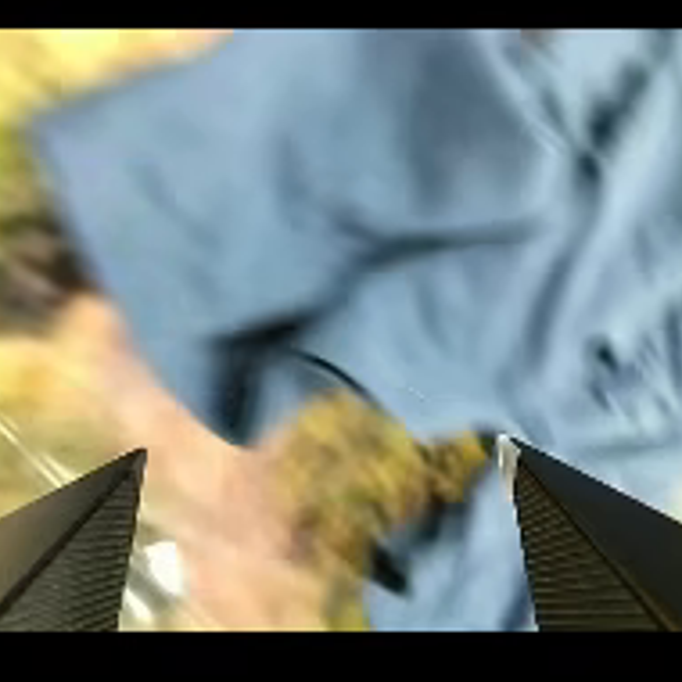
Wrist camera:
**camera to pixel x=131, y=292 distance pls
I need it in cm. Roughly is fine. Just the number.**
24

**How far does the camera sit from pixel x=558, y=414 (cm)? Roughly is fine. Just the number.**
42

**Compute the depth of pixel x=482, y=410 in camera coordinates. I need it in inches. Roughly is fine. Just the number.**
13

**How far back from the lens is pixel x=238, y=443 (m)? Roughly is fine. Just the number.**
0.28

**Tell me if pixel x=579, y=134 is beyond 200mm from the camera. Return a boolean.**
true

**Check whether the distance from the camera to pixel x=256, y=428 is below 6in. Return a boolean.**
false

